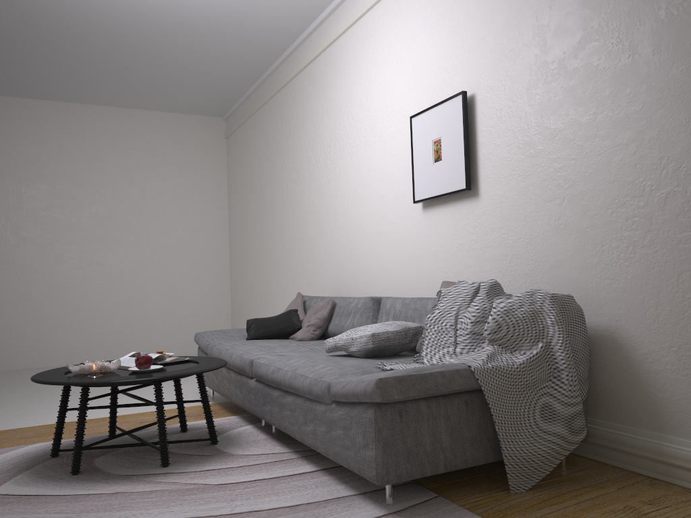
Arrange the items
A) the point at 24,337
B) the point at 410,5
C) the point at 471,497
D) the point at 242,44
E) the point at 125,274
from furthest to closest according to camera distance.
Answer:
1. the point at 125,274
2. the point at 24,337
3. the point at 242,44
4. the point at 410,5
5. the point at 471,497

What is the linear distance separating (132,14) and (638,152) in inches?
173

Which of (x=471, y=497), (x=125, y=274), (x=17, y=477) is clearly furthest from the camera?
(x=125, y=274)

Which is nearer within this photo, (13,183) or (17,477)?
(17,477)

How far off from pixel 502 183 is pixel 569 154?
1.59ft

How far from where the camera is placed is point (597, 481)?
2.41 meters

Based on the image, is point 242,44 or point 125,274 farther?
point 125,274

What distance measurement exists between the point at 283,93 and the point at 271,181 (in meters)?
0.97

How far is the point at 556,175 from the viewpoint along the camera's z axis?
9.49 ft

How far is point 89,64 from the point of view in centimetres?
617

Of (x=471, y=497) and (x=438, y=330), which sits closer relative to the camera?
(x=471, y=497)

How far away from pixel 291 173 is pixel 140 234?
2.76 metres

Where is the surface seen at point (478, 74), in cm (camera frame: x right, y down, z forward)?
(62, -105, 340)

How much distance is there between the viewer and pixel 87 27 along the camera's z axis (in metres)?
5.31

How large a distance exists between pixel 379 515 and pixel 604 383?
1201 mm

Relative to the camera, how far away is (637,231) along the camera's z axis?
8.20 ft

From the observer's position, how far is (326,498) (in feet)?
7.54

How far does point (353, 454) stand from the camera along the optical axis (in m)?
2.28

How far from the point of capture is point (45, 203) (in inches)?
283

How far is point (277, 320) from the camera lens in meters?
4.41

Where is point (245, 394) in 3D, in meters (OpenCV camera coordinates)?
(-0.74, 0.80, 3.56)

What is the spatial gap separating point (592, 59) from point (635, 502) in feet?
6.11

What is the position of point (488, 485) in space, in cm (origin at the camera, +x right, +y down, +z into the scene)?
(48, 91, 242)
